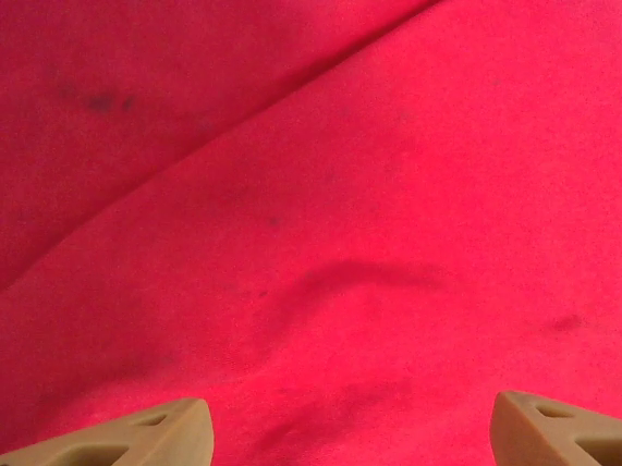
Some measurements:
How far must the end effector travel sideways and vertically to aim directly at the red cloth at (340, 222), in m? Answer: left by 0.003 / up by 0.017
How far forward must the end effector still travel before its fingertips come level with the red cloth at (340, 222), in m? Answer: 0.071
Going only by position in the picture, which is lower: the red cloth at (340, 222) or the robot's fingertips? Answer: the robot's fingertips
